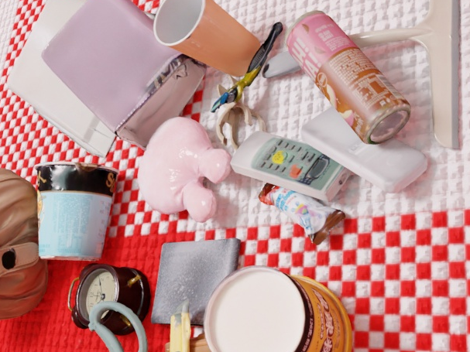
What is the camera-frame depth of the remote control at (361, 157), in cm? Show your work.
Edge pixels: (305, 123), (416, 179)
Actual size across the line of sight ≈ 12.5 cm
Size in the image = √((416 - 305)² + (179 - 123)²) = 124 px
Focal length ≈ 710 px
Distance = focal length · actual size / size in the image = 710 · 12.5 / 124 = 71.6 cm
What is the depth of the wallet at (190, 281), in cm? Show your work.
Edge pixels: (158, 269), (236, 269)
Actual size across the line of sight ≈ 8.9 cm
Size in the image = 236 - 158 = 78 px
Distance = focal length · actual size / size in the image = 710 · 8.9 / 78 = 81.0 cm
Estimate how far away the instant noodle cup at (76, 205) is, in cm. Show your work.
Edge pixels: (76, 162), (76, 260)
Actual size across the line of sight ≈ 12.8 cm
Size in the image = 260 - 162 = 98 px
Distance = focal length · actual size / size in the image = 710 · 12.8 / 98 = 92.7 cm
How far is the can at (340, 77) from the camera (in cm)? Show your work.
Edge pixels: (295, 22), (395, 135)
Actual size across the line of sight ≈ 15.1 cm
Size in the image = √((395 - 295)² + (135 - 22)²) = 151 px
Distance = focal length · actual size / size in the image = 710 · 15.1 / 151 = 71.0 cm
